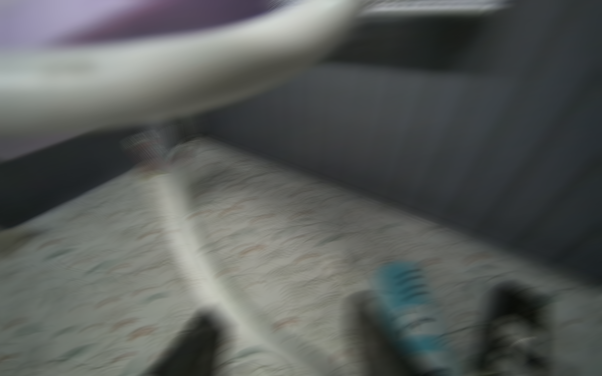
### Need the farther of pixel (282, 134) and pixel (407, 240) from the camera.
Farther: pixel (282, 134)

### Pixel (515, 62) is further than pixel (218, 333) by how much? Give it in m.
Close to 0.224 metres.

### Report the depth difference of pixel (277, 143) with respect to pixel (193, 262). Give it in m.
Pixel (277, 143) sits 0.567 metres further back.

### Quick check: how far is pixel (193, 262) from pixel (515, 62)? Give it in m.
Estimated: 0.448 metres.

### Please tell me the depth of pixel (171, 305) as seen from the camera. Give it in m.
0.344 metres from the camera.

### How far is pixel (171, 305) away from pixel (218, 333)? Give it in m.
Close to 0.353 metres.

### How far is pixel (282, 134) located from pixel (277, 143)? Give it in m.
I'd say 0.039 metres.

